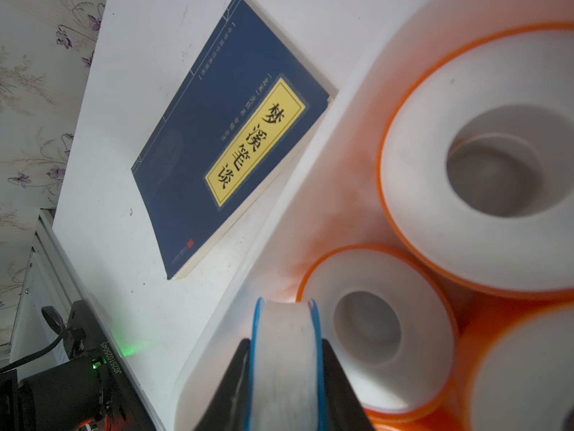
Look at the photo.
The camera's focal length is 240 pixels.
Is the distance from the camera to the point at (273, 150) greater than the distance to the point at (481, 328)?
yes

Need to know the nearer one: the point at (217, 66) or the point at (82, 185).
The point at (217, 66), I think.

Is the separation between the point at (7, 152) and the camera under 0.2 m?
no

